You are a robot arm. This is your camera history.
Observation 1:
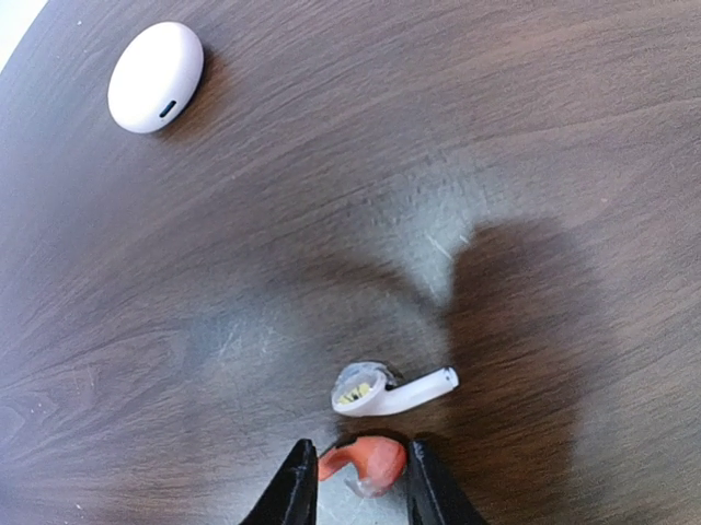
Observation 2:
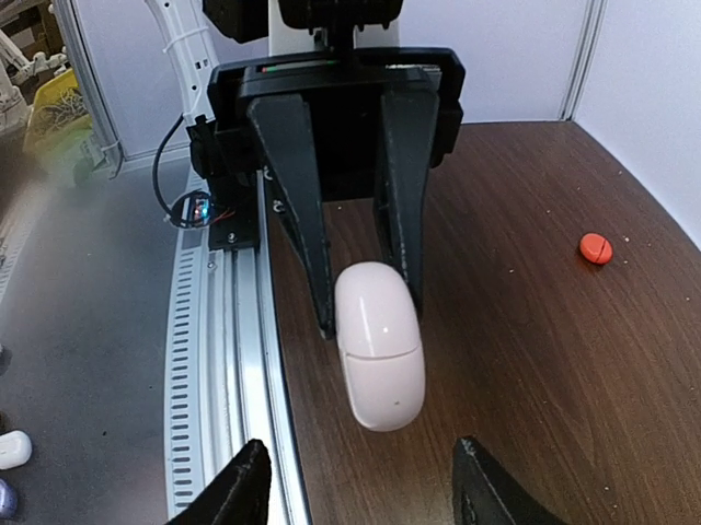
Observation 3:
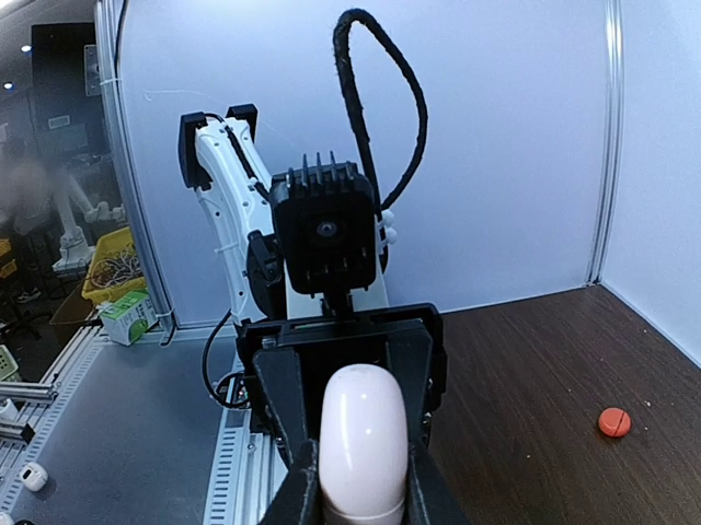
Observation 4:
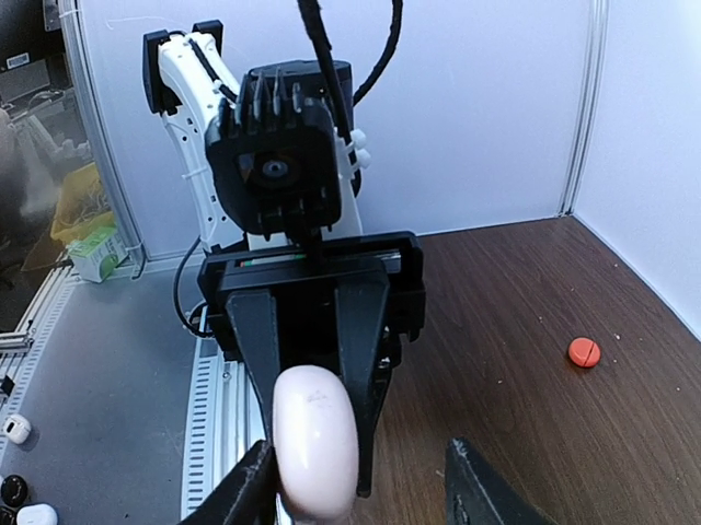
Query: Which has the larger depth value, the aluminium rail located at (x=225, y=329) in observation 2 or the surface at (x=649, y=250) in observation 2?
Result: the surface at (x=649, y=250) in observation 2
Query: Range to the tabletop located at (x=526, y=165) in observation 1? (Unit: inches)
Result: about 3.5 inches
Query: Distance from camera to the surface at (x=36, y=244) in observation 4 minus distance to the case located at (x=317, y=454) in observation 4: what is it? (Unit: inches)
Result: about 29.1 inches
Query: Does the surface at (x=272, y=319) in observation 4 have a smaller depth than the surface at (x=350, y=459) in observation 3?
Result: no
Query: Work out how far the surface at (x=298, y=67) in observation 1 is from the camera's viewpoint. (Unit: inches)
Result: about 4.5 inches
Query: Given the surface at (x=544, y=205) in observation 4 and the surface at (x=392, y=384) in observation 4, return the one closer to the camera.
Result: the surface at (x=392, y=384) in observation 4
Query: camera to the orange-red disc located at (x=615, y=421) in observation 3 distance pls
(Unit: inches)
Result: about 15.8 inches
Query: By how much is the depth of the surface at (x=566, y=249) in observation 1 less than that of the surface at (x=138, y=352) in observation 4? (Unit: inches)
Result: 16.8 inches
